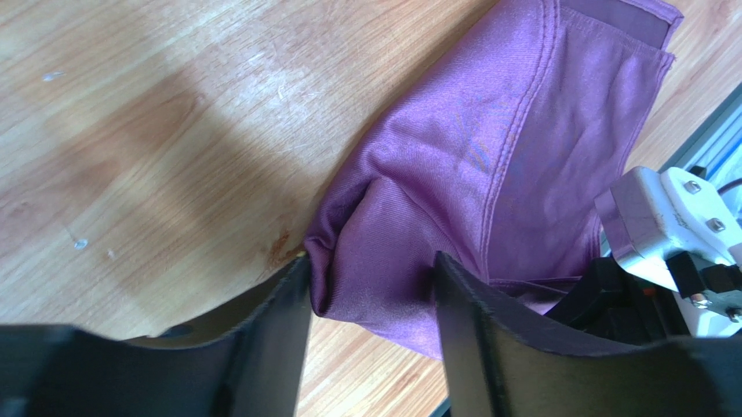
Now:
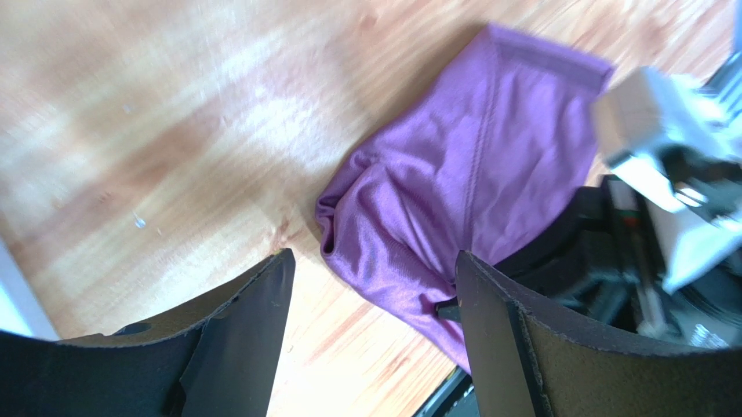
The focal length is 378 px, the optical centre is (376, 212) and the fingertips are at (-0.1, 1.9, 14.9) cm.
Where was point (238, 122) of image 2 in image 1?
[223, 101]
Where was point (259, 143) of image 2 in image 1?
[253, 131]
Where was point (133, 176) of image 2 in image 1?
[65, 179]
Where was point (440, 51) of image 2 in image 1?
[484, 1]
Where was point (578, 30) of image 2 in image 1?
out of view
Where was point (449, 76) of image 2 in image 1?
[491, 38]
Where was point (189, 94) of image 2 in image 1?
[152, 57]
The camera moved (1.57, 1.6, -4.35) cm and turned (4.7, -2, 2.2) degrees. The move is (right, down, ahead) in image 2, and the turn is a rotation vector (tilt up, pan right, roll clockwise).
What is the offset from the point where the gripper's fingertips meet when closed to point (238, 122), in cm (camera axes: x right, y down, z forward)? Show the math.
Same point in image 1: (223, 101)
Lens distortion: small
With the camera's turn undone = (223, 101) rotated by (-4.7, 2, -2.2) degrees = (238, 141)
Parallax in y = 141 − 122 = 19 px
Pixels from centre = 141 − 212 = -71 px
Depth = (focal length × move down − pixels from centre × move ahead) ÷ parallax = (378 × 1.6 − (-71) × (-4.35)) ÷ 19 = (604.8 − 308.85) ÷ 19 = 295.95 ÷ 19 = 15.6 cm
Right of the camera = (x − centre x) × depth ÷ focal length = (238 − 376) × 15.6 ÷ 378 = -5.7 cm
Down from the camera = (y − centre y) × depth ÷ focal length = (122 − 212) × 15.6 ÷ 378 = -3.7 cm
From the fingertips = (right, down, depth) − fingertips = (-5.7, -3.7, 15.6) − (-0.1, 1.9, 14.9) = (-5.6, -5.6, 0.7) cm
Is that point where the fingertips would close? no
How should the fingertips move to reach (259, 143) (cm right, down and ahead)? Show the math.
Same point in image 1: (253, 131)
Lens distortion: small
With the camera's turn undone = (253, 131) rotated by (-4.7, 2, -2.2) degrees = (267, 168)
Parallax in y = 168 − 143 = 25 px
Pixels from centre = 168 − 212 = -44 px
Depth = (focal length × move down − pixels from centre × move ahead) ÷ parallax = (378 × 1.6 − (-44) × (-4.35)) ÷ 25 = (604.8 − 191.4) ÷ 25 = 413.4 ÷ 25 = 16.5 cm
Right of the camera = (x − centre x) × depth ÷ focal length = (259 − 376) × 16.5 ÷ 378 = -5.1 cm
Down from the camera = (y − centre y) × depth ÷ focal length = (143 − 212) × 16.5 ÷ 378 = -3.0 cm
From the fingertips = (right, down, depth) − fingertips = (-5.1, -3.0, 16.5) − (-0.1, 1.9, 14.9) = (-5.0, -4.9, 1.6) cm
Is that point where the fingertips would close? no
